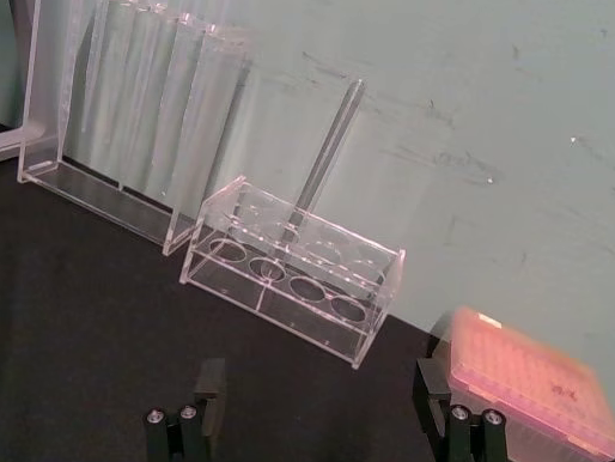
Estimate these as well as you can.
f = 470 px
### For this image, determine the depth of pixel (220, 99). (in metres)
around 0.399 m

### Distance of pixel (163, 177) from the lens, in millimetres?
around 455 mm

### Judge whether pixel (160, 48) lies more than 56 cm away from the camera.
no

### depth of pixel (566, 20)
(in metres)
around 0.318 m

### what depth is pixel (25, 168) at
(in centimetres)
around 40.5 cm

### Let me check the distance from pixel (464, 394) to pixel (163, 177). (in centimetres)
around 32.5 cm

